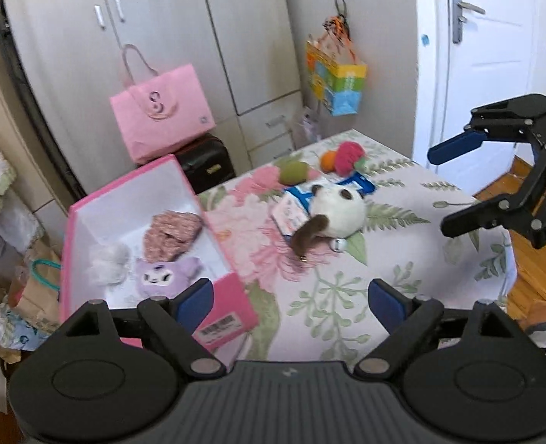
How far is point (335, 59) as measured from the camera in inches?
31.39

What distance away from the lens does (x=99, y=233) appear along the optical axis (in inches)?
17.38

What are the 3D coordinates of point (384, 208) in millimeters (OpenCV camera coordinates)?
(172, -20, 419)

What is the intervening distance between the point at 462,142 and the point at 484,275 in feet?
0.676

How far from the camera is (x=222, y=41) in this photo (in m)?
0.926

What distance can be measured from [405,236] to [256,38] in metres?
1.011

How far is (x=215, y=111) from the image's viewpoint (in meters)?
1.083

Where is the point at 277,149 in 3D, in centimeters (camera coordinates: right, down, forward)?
(1.8, -34.8, 136.4)

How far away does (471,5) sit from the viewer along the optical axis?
1.627ft

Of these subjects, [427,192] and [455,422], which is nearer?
[455,422]

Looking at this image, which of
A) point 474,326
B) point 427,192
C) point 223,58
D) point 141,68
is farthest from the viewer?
point 223,58

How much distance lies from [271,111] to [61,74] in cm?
90.4

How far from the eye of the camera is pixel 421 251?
13.64 inches

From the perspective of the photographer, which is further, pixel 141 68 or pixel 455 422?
pixel 141 68

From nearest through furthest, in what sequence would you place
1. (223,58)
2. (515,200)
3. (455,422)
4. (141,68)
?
(455,422)
(515,200)
(141,68)
(223,58)

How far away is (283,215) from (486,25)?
100.2 centimetres

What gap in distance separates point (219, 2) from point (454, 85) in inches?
34.84

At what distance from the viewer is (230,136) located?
118.1cm

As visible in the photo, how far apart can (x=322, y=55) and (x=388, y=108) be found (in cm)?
28.6

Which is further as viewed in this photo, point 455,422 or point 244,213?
point 244,213

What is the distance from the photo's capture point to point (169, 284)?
33.8 centimetres

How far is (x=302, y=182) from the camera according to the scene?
486mm

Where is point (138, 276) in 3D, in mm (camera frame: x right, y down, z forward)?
(-189, 76, 366)
